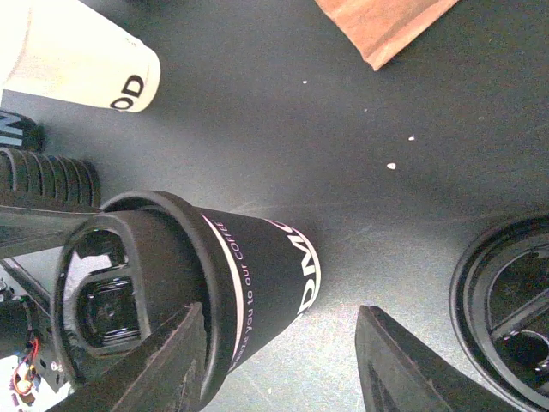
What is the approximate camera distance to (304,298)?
0.17 meters

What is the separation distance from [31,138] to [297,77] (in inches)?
14.56

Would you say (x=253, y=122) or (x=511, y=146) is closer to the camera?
(x=511, y=146)

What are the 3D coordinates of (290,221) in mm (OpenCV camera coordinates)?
(12, 10, 217)

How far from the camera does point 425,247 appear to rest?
17.2cm

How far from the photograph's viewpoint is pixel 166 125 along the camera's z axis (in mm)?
290

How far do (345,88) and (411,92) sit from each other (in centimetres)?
3.8

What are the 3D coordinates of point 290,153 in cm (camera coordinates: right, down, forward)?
(1.3, -3.5, 22.0)

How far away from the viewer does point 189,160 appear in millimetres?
272

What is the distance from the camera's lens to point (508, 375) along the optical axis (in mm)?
132

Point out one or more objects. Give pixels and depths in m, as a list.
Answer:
- spare black lid (506,310): 0.137 m
- black printed cup (258,284): 0.126 m

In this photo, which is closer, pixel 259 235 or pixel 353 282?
pixel 259 235

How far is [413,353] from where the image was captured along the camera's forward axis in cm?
6.6

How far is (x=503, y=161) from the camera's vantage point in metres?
0.15

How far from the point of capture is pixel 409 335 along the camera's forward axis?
0.242 ft

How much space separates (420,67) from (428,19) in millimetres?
23

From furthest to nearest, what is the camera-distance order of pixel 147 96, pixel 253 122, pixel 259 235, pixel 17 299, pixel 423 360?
pixel 17 299 > pixel 147 96 > pixel 253 122 > pixel 259 235 > pixel 423 360

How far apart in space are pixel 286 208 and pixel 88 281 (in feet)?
0.42
